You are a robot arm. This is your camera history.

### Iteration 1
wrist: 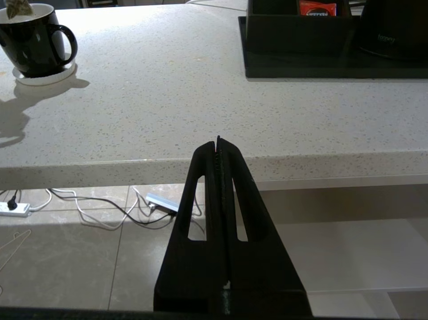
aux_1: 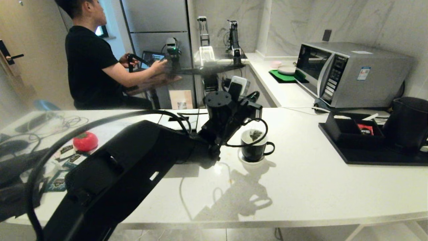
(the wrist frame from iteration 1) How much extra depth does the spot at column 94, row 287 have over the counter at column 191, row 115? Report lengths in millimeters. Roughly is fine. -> 611 mm

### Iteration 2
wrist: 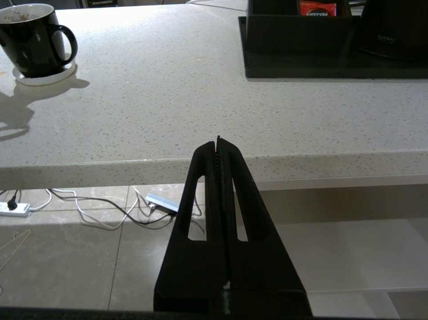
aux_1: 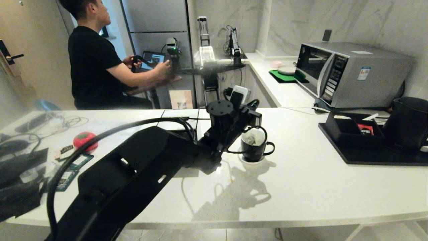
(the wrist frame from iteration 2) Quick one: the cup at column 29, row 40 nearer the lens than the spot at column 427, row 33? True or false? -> True
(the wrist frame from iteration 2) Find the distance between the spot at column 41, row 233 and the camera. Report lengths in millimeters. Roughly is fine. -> 1080 mm
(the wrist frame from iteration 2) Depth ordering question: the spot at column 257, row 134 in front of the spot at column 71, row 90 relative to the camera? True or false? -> True
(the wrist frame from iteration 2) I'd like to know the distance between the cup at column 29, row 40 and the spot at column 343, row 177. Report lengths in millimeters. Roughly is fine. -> 454 mm
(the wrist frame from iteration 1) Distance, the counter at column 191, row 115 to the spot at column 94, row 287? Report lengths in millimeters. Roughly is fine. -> 892 mm
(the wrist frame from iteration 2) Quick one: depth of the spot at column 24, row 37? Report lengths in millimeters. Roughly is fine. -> 377 mm
